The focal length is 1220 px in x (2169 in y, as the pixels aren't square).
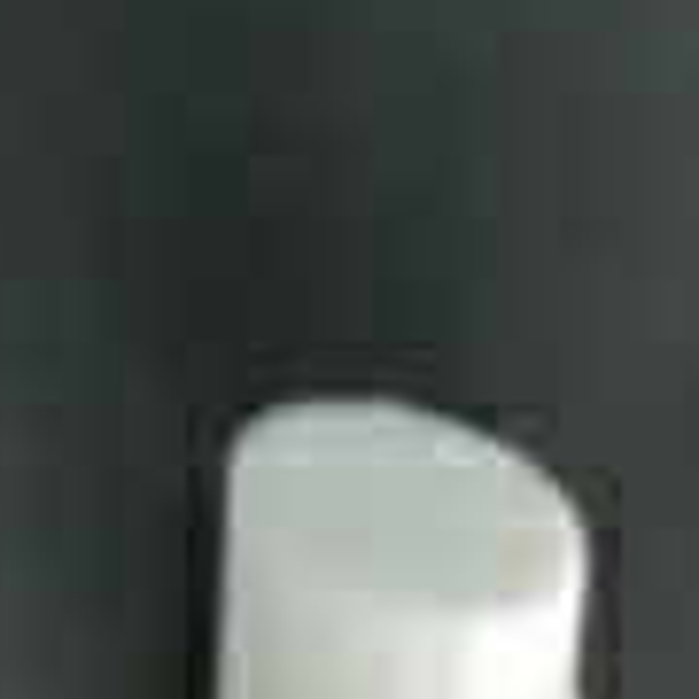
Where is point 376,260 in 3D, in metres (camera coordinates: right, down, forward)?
(0.002, -0.004, 0.100)

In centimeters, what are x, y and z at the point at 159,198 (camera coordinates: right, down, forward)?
(-1.5, -0.7, 9.6)

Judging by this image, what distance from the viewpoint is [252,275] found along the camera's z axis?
98 millimetres

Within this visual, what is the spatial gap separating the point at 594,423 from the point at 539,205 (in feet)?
0.040

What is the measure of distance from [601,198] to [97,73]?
4.1 cm

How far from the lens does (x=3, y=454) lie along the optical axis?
98 mm

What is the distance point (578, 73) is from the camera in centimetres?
9.9

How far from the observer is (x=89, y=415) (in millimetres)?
99

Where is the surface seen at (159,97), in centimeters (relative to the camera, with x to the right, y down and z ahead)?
(-1.5, -1.1, 9.4)

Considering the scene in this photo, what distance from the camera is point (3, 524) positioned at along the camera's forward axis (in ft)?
0.327

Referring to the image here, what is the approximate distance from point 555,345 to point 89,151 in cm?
3.9

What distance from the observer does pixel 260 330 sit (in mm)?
99

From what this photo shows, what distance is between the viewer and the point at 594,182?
0.331 feet

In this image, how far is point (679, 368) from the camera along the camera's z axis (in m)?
0.105

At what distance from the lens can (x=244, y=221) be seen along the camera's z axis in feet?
0.320

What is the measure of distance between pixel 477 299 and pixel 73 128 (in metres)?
0.034
